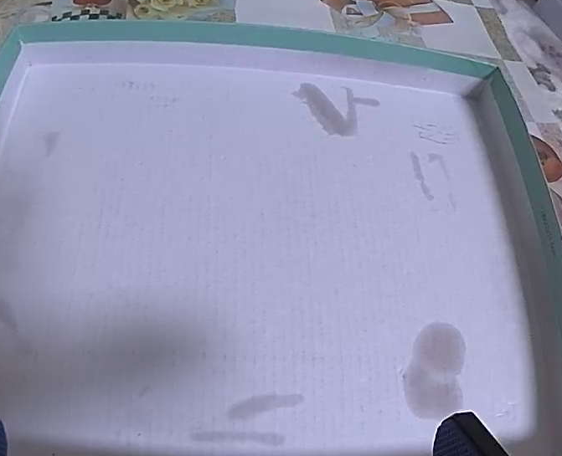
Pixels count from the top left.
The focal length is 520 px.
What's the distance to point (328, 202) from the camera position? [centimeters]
around 25.5 cm
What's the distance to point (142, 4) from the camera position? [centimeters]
around 31.4 cm
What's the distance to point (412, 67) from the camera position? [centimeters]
around 29.9 cm
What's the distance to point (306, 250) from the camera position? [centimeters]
around 24.0 cm
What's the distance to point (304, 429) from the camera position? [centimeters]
around 20.0 cm
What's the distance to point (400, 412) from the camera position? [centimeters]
around 21.0 cm
